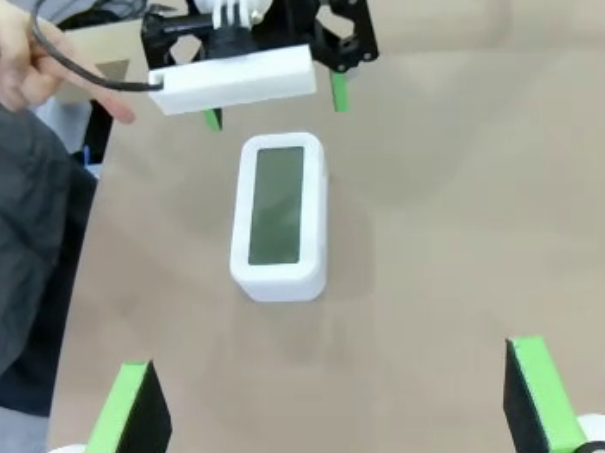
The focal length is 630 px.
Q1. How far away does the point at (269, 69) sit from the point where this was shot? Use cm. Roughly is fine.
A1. About 27 cm.

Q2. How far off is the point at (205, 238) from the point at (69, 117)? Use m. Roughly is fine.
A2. About 1.40 m.

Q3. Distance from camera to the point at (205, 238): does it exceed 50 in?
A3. No.

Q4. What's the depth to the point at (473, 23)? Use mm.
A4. About 617 mm.

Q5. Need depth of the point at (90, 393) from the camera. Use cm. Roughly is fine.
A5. About 50 cm.

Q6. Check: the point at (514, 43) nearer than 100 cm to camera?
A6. Yes.

